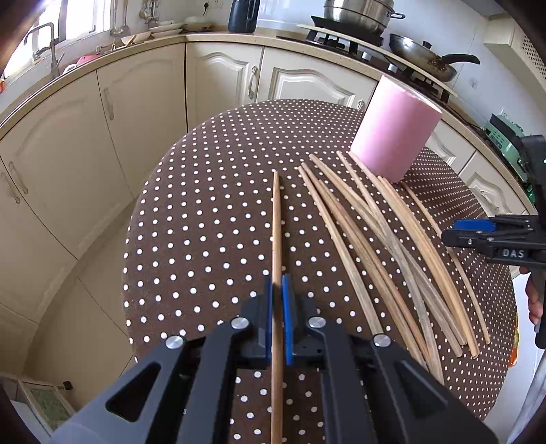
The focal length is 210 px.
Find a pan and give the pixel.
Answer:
[423,55]

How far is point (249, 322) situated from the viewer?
0.078 meters

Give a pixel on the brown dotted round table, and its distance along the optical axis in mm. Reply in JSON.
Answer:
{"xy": [212, 212], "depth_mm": 157}

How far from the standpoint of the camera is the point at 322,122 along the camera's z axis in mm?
283

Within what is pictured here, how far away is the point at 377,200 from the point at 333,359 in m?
0.183

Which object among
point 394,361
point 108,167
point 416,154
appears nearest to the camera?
point 394,361

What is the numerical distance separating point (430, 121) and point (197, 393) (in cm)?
26.4

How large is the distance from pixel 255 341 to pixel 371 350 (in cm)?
4.4

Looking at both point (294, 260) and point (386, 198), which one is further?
point (386, 198)

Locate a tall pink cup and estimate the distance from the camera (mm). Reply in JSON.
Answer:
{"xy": [396, 133], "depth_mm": 177}

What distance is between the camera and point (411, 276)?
5.68 inches

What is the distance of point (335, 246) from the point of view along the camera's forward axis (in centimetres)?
15.8

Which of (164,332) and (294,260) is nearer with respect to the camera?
(164,332)

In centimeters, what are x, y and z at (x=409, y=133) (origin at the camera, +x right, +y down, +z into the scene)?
(14.0, -9.9, 16.9)

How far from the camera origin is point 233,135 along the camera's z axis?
0.222m

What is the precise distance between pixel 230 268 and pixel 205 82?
940mm

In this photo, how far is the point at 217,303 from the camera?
0.120 meters

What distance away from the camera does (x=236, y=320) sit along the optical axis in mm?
79

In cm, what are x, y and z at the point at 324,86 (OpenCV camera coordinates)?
(16.4, -47.2, 56.9)

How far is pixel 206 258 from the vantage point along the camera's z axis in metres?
0.135
